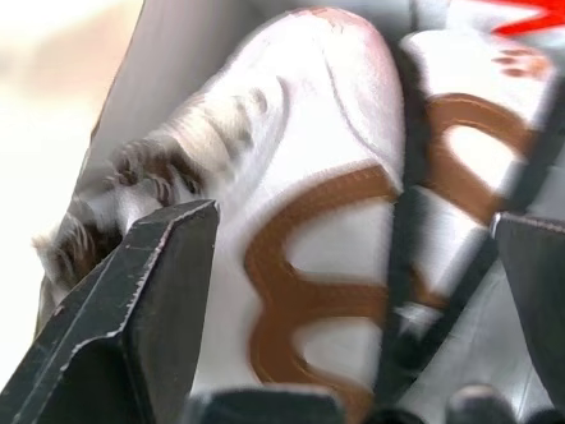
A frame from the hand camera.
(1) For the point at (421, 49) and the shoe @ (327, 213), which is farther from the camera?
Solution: The point at (421, 49).
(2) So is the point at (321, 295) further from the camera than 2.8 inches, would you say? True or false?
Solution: True.
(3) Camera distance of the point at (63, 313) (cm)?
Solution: 6.5 centimetres.
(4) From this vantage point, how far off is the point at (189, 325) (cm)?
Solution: 8.3 centimetres.
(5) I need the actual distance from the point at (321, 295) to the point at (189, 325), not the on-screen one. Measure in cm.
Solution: 4.3 centimetres.
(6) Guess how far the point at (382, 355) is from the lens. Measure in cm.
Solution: 11.7 centimetres.
